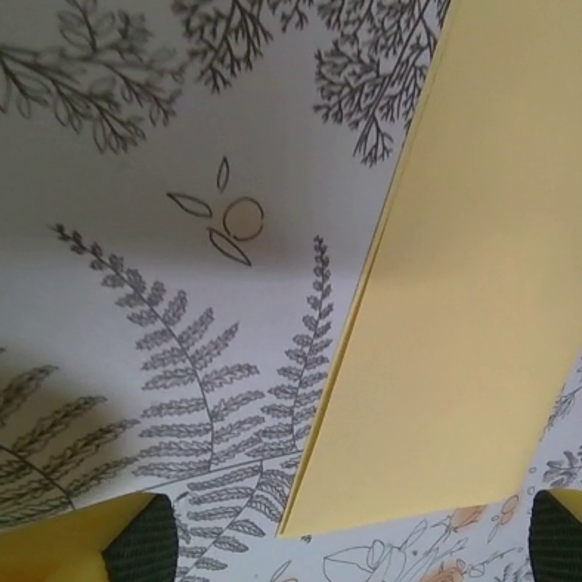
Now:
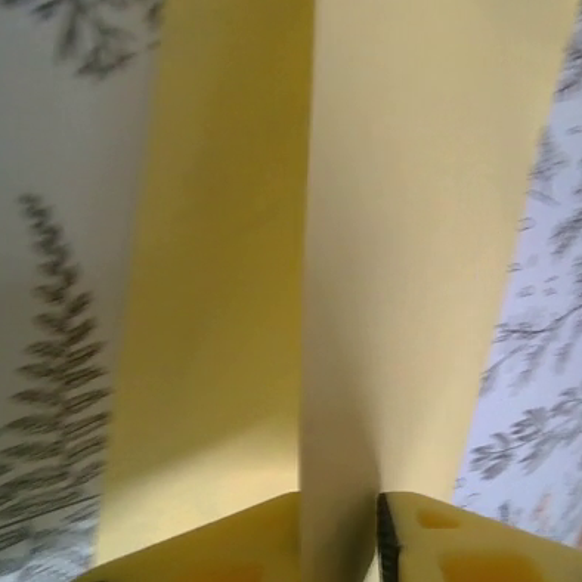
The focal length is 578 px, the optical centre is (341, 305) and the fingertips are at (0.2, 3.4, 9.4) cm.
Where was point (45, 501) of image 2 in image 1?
[275, 448]
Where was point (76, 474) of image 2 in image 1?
[295, 432]
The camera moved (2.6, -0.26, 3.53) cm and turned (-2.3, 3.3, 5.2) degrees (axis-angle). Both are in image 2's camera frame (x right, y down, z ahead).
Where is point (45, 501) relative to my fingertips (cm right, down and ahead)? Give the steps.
Match in image 1: (275, 448)
Lens distortion: small
Without the rotation = (275, 448) rotated by (2.3, -3.3, -5.2) degrees = (254, 431)
Shift in x = 254 - 45 = 209 px
Pixels from centre = 254 - 341 = -87 px
Depth = (focal length * move right - pixels from centre * move ahead) / shift = (578 * 2.6 - (-87) * 3.53) / 209 = (1502.8 - (-307.11)) / 209 = 1809.91 / 209 = 8.7 cm
Right of the camera = (x - centre x) * depth / focal length = (45 - 341) * 8.7 / 578 = -4.5 cm
Down from the camera = (y - centre y) * depth / focal length = (501 - 305) * 8.7 / 578 = 3.0 cm
From the fingertips = (right, down, depth) - fingertips = (-4.5, 3.0, 8.7) - (0.2, 3.4, 9.4) = (-4.7, -0.4, -0.7) cm
Between the fingers? maybe
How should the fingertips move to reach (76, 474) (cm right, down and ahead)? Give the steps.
Match in image 1: (295, 432)
Lens distortion: small
Without the rotation = (295, 432) rotated by (2.3, -3.3, -5.2) degrees = (273, 414)
Shift in x = 273 - 76 = 197 px
Pixels from centre = 273 - 341 = -68 px
Depth = (focal length * move right - pixels from centre * move ahead) / shift = (578 * 2.6 - (-68) * 3.53) / 197 = (1502.8 - (-240.04)) / 197 = 1742.84 / 197 = 8.8 cm
Right of the camera = (x - centre x) * depth / focal length = (76 - 341) * 8.8 / 578 = -4.0 cm
Down from the camera = (y - centre y) * depth / focal length = (474 - 305) * 8.8 / 578 = 2.6 cm
From the fingertips = (right, down, depth) - fingertips = (-4.0, 2.6, 8.8) - (0.2, 3.4, 9.4) = (-4.2, -0.8, -0.6) cm
Between the fingers? maybe
